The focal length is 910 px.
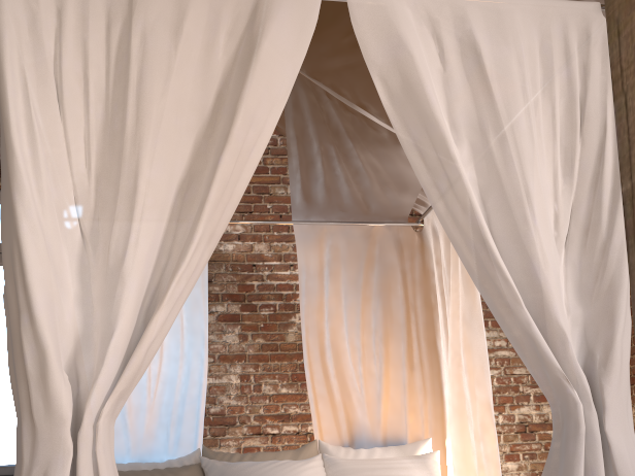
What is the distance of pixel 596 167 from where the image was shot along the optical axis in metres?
2.67

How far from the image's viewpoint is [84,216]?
2.42 m

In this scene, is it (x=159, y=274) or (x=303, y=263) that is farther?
(x=303, y=263)

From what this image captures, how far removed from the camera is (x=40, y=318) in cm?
223

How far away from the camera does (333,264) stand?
4786 mm

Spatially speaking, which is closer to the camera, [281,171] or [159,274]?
[159,274]

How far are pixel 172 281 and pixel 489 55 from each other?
3.65ft

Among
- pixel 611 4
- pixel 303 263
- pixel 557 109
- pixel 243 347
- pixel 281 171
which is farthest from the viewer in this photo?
pixel 281 171

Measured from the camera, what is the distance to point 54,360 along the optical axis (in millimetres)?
2213

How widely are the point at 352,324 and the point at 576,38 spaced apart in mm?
2284

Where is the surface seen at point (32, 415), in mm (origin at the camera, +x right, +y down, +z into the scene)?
(-687, 430, 2213)

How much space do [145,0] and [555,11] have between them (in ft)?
3.83

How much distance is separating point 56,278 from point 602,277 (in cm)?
148

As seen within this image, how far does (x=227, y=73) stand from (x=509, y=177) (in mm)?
828

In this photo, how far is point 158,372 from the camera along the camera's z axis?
4.46 meters

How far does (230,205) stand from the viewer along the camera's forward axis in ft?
8.21

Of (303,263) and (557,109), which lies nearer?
(557,109)

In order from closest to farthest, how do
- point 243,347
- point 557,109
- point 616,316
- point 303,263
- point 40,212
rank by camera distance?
point 40,212, point 616,316, point 557,109, point 303,263, point 243,347

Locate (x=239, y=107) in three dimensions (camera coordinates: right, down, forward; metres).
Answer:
(-0.20, -0.33, 2.48)

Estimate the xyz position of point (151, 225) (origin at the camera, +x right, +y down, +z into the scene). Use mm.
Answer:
(-422, -29, 2381)

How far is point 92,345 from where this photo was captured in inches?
91.9

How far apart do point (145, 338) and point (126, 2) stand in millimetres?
886

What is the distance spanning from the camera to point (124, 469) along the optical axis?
4276 millimetres
